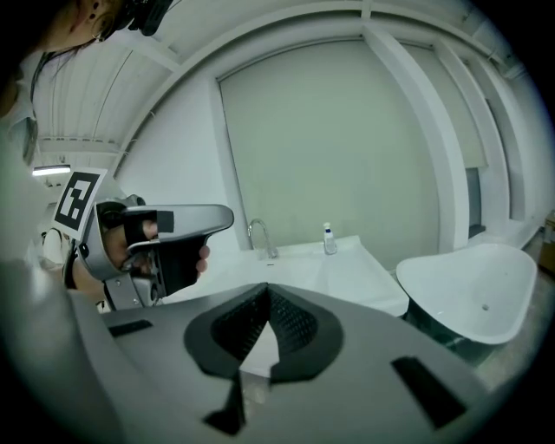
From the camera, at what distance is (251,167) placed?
937 mm

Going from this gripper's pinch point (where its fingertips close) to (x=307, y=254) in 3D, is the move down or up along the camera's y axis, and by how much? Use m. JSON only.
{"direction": "down", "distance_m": 0.128}

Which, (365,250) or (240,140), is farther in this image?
(240,140)

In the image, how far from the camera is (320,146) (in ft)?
2.500

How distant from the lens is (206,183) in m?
0.890

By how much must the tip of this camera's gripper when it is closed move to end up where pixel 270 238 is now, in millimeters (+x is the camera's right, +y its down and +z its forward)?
(-3, 67, 866)

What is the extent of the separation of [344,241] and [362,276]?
0.307 metres

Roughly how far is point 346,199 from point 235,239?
2.586 feet

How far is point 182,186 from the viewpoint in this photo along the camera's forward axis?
38.75 inches

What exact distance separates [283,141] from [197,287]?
1057 mm

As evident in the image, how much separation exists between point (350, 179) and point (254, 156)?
69.2 centimetres

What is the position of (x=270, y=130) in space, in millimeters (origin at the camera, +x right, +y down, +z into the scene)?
(-16, -673, 846)

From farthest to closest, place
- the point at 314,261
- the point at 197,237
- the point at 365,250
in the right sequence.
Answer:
the point at 314,261 > the point at 365,250 > the point at 197,237

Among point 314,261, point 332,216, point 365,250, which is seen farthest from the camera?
point 332,216

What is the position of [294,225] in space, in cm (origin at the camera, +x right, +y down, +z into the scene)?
(15.4, 2.7, 90.0)

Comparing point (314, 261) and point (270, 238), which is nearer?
point (314, 261)

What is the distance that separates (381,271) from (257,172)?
3.022ft

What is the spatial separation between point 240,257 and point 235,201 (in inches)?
15.75

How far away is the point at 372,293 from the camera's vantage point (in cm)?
27.8

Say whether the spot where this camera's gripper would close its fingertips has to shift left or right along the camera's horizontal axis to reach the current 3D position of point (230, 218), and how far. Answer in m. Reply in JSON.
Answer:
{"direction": "left", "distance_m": 0.035}

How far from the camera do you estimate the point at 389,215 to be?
0.684 m

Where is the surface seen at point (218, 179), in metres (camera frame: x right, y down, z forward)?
(-0.371, -0.294, 0.851)

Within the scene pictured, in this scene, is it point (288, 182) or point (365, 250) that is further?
point (288, 182)

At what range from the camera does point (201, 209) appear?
11.7 cm

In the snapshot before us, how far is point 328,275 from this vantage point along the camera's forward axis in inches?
18.44

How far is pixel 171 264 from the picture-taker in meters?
0.130

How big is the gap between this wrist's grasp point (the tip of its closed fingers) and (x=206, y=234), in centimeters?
7.3
